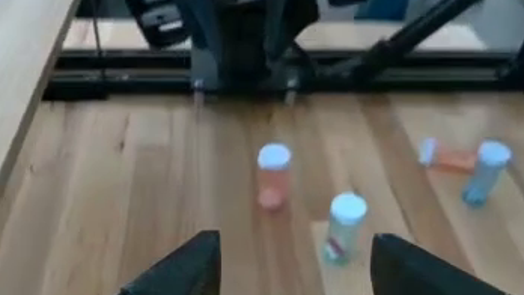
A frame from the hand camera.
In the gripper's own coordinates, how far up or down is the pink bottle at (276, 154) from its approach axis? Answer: Down by 0.072 m.
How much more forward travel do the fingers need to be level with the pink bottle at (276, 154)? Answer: Approximately 0.298 m.
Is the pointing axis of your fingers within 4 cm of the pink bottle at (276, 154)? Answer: Nope
